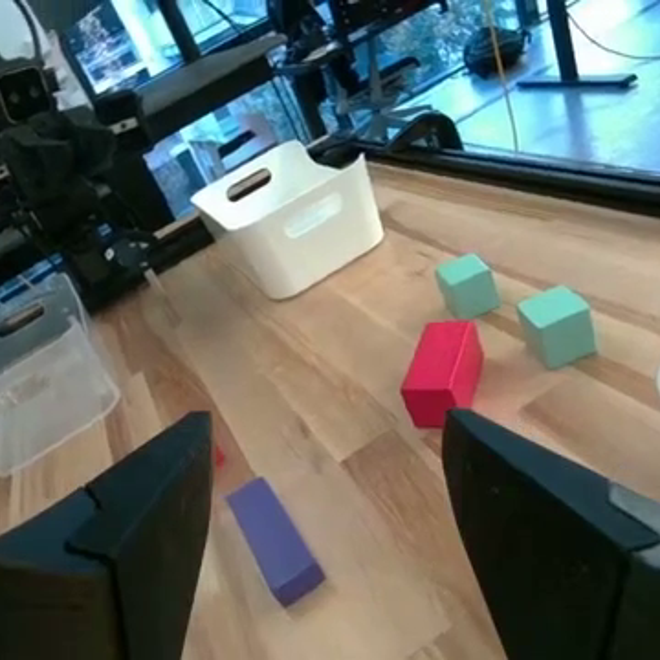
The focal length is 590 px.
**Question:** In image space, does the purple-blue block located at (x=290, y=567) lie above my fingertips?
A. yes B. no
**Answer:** B

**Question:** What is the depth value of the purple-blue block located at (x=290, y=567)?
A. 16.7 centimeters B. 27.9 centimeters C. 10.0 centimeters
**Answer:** B

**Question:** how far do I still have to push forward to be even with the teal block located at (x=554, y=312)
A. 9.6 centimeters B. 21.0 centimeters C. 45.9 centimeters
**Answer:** B

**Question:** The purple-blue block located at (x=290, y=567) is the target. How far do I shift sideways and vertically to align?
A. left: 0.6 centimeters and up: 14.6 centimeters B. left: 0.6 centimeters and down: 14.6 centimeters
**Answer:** B

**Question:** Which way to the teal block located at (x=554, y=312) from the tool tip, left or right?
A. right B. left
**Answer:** A

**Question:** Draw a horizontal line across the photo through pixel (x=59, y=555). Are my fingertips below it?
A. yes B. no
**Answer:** B

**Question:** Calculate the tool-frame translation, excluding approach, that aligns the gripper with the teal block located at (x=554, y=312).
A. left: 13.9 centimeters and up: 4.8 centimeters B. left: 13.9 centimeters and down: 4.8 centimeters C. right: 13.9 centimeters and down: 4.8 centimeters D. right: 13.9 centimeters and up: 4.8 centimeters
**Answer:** C

